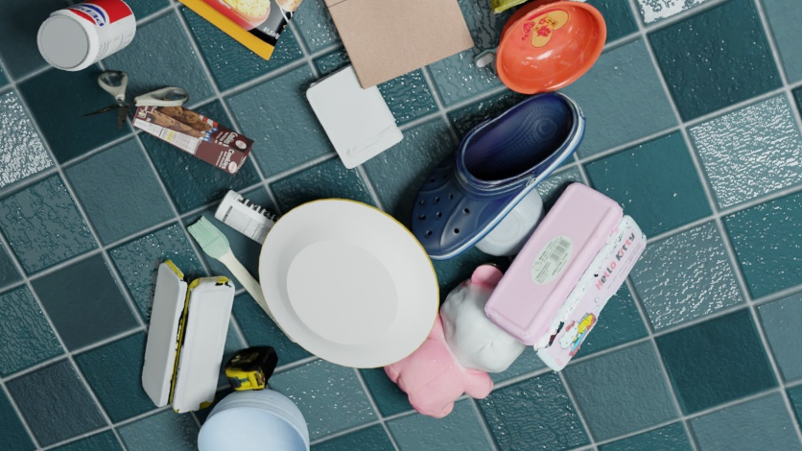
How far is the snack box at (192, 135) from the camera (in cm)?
109.7
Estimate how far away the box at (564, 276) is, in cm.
105.3
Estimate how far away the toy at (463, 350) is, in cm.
110.6
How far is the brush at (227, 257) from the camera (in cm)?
116.7
